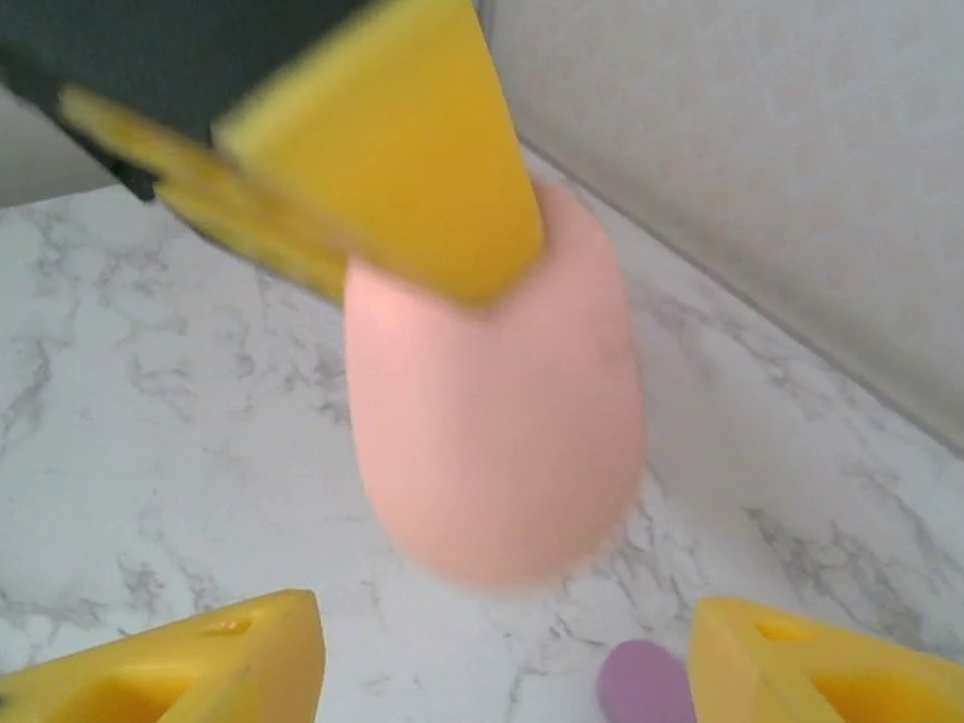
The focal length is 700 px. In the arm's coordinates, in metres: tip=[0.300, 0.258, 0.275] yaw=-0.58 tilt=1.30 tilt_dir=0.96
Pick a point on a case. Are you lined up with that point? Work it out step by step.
Case: pixel (494, 408)
Going straight down, the gripper lands at: (512, 617)
Error right in the image ≈ -0.005 m
Error up in the image ≈ 0.015 m
Image right, in the arm's axes = (cos(yaw), sin(yaw)) = (cos(-0.58), sin(-0.58)) = (0.836, -0.548)
Image up, in the arm's axes = (-sin(yaw), cos(yaw)) = (0.548, 0.836)
Move = error right × image right + error up × image up = -0.005 × (0.836, -0.548) + 0.015 × (0.548, 0.836) = (0.004, 0.015) m
Goal = tip + move = (0.300, 0.258) + (0.004, 0.015) = (0.304, 0.273) m
Length of the move = √(0.004² + 0.015²) = 0.016 m
Lined up (within 0.02 m)? 0.016 < 0.02, so yes
